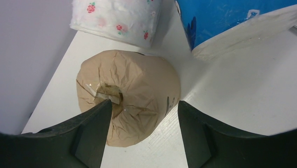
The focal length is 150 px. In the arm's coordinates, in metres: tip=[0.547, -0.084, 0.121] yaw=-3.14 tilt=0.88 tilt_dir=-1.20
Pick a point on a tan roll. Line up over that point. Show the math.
Tan roll: at (126, 98)
Spot straight below the gripper: (144, 102)
Error right in the image ≈ -0.015 m
Error up in the image ≈ 0.004 m
Image right, in the arm's axes = (cos(yaw), sin(yaw)) = (cos(-3.14), sin(-3.14)) = (-1.000, -0.002)
Image up, in the arm's axes = (-sin(yaw), cos(yaw)) = (0.002, -1.000)
Move = error right × image right + error up × image up = -0.015 × (-1.000, -0.002) + 0.004 × (0.002, -1.000) = (0.015, -0.004) m
Goal = tip + move = (0.547, -0.084) + (0.015, -0.004) = (0.562, -0.088) m
Length of the move = √(0.015² + (-0.004)²) = 0.016 m
Lined up before the move (within 0.02 m)? 0.016 < 0.02, so yes
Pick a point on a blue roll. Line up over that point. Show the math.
Blue roll: at (227, 21)
Spot straight below the gripper: (144, 102)
Error right in the image ≈ 0.071 m
Error up in the image ≈ 0.069 m
Image right, in the arm's axes = (cos(yaw), sin(yaw)) = (cos(-3.14), sin(-3.14)) = (-1.000, -0.002)
Image up, in the arm's axes = (-sin(yaw), cos(yaw)) = (0.002, -1.000)
Move = error right × image right + error up × image up = 0.071 × (-1.000, -0.002) + 0.069 × (0.002, -1.000) = (-0.071, -0.069) m
Goal = tip + move = (0.547, -0.084) + (-0.071, -0.069) = (0.476, -0.153) m
Length of the move = √((-0.071)² + (-0.069)²) = 0.099 m
Lined up before the move (within 0.02 m)? 0.099 ≥ 0.02, so no
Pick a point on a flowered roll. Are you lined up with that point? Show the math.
Flowered roll: at (115, 17)
Spot straight below the gripper: (144, 102)
Error right in the image ≈ -0.037 m
Error up in the image ≈ 0.088 m
Image right, in the arm's axes = (cos(yaw), sin(yaw)) = (cos(-3.14), sin(-3.14)) = (-1.000, -0.002)
Image up, in the arm's axes = (-sin(yaw), cos(yaw)) = (0.002, -1.000)
Move = error right × image right + error up × image up = -0.037 × (-1.000, -0.002) + 0.088 × (0.002, -1.000) = (0.037, -0.088) m
Goal = tip + move = (0.547, -0.084) + (0.037, -0.088) = (0.584, -0.172) m
Length of the move = √(0.037² + (-0.088)²) = 0.095 m
Lined up (within 0.02 m)? 0.095 ≥ 0.02, so no
